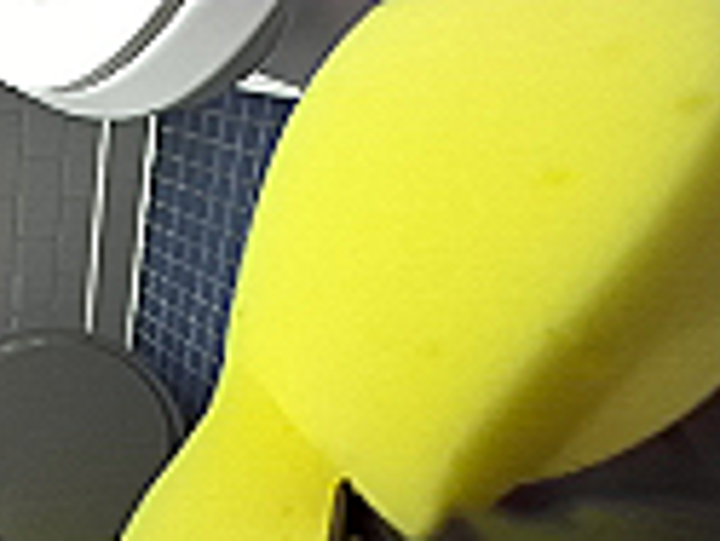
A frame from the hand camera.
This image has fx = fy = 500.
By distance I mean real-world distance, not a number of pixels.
Between the point at 54,307 and the point at 169,221, the distance is 0.301 m.
The point at 169,221 sits 1.009 m from the camera.
The distance between the lens and the point at 210,210 is 0.938 m.
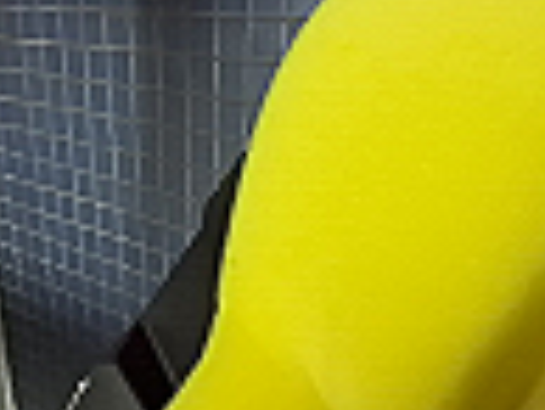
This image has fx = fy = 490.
Between the point at 30,30 and the point at 75,266, the distance is 0.413 m.
The point at 176,171 sits 0.730 m from the camera.
The distance between the lens and the point at 227,75 is 0.643 m.
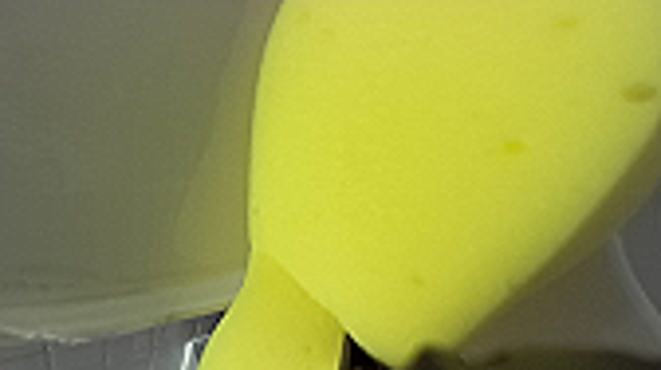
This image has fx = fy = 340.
Between the point at 60,186 and the point at 155,194, the distance is 0.038 m.
The point at 104,151 sits 0.151 m from the camera.
The distance between the lens and the point at 155,194 is 0.167 m.
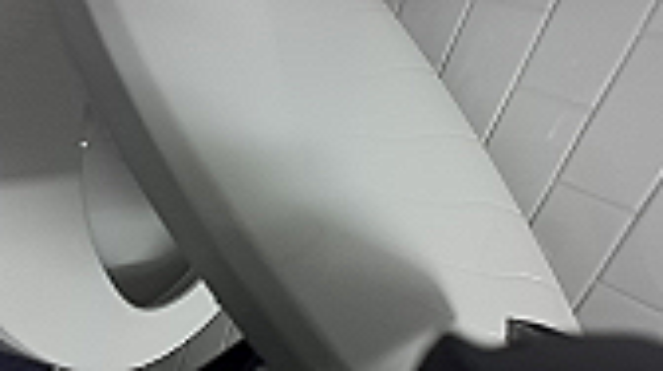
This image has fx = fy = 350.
Between the point at 613,45 and the point at 534,199, the distance is 0.173 m.
The point at 534,199 sits 0.399 m from the camera.
The distance between the lens and the point at 582,25 is 0.372 m.
